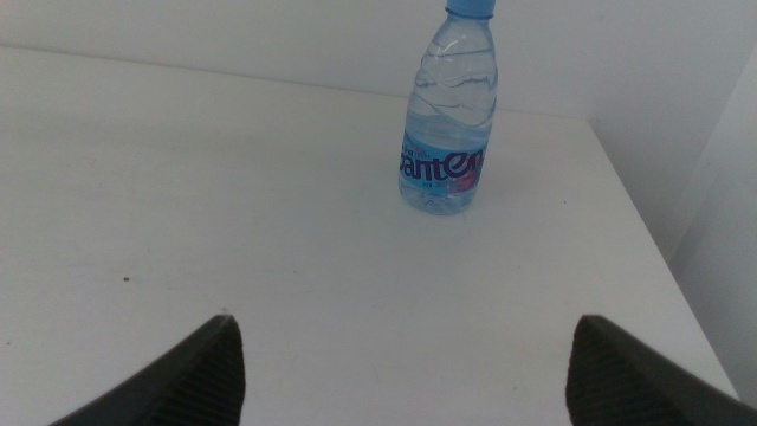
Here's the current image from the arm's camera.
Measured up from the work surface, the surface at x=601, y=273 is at 0.0 cm.
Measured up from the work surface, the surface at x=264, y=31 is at 5.4 cm.
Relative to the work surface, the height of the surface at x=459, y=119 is 8.1 cm.
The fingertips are 14.3 cm off the work surface.
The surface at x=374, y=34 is 6.7 cm above the work surface.
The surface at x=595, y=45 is 8.4 cm above the work surface.
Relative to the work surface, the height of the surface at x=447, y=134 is 6.9 cm.
